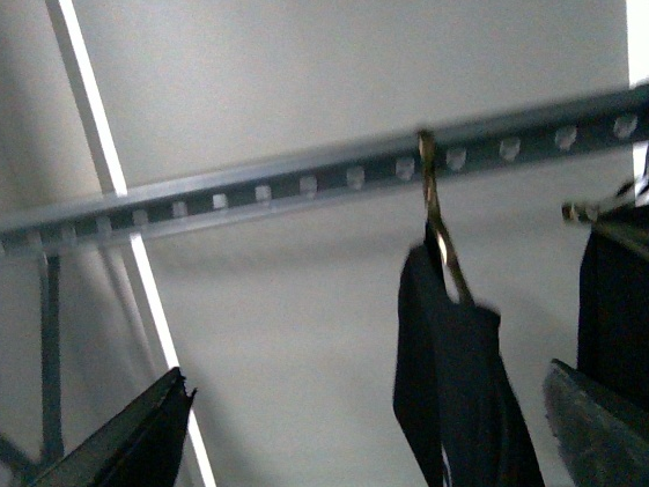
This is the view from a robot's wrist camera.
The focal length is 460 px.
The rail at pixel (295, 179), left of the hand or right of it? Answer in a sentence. The side of the gripper that the rail at pixel (295, 179) is on is the left.
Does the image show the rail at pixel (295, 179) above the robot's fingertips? Yes.
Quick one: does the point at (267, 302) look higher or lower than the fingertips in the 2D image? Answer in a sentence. In the 2D image, the point at (267, 302) appears higher than the fingertips.
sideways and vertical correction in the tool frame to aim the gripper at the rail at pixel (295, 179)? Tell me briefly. It's 0.033 metres left and 0.094 metres down.
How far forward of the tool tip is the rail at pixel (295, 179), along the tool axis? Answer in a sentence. In the gripper's forward direction, the gap from the tips to the rail at pixel (295, 179) measures 0.404 metres.
